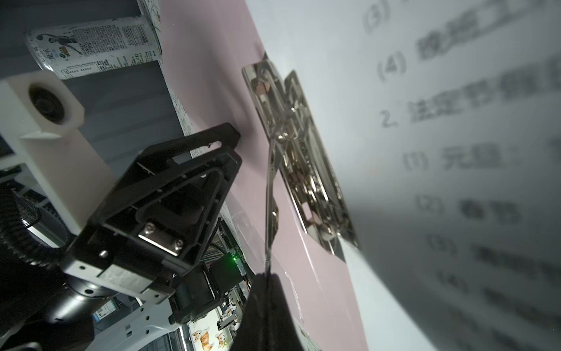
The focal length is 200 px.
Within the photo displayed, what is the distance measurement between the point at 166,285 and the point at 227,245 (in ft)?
1.148

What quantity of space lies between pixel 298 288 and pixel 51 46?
0.387 meters

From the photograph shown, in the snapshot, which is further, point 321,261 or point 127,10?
point 127,10

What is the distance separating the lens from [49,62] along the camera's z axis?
23.3 centimetres

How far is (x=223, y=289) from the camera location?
41.5cm

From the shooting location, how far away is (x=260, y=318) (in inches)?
2.67

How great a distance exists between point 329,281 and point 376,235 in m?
0.064

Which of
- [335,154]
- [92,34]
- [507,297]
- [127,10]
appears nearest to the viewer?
[507,297]

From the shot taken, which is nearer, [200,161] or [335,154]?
[335,154]

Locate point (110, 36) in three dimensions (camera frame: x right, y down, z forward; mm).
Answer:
(-232, -177, 257)

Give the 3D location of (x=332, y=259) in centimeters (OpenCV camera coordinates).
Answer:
(2.7, 4.2, 11.2)

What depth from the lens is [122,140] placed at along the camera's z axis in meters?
0.451

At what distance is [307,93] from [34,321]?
0.254 m

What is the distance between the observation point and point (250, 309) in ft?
0.235

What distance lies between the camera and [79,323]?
171mm

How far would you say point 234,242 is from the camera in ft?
1.465

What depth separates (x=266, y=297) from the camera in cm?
7.7

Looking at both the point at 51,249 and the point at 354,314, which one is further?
the point at 51,249

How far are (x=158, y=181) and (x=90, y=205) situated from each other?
0.055 meters

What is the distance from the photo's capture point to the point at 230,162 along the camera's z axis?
124 mm

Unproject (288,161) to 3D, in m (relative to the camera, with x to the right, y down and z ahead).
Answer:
(0.004, -0.007, 0.105)

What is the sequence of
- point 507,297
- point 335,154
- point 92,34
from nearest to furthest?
point 507,297, point 335,154, point 92,34

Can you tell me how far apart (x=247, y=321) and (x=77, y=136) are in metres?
0.154
